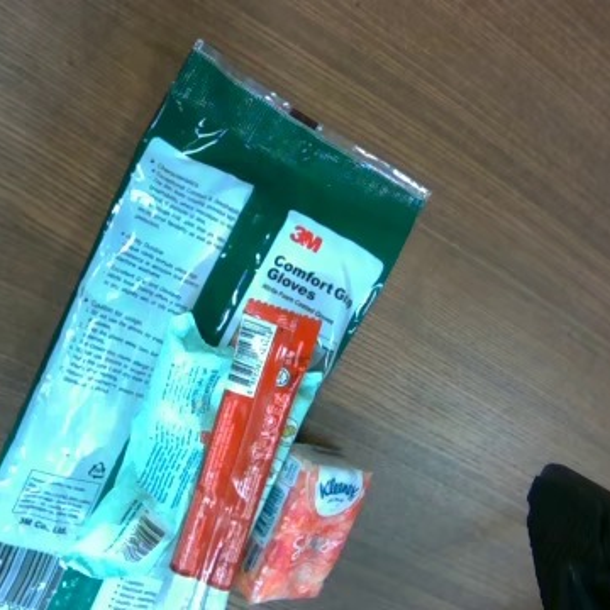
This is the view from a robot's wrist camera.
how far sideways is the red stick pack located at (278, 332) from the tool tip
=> 0.015 meters to the right
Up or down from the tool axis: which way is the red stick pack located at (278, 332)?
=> down
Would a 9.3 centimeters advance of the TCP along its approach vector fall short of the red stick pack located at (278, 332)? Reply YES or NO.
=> YES
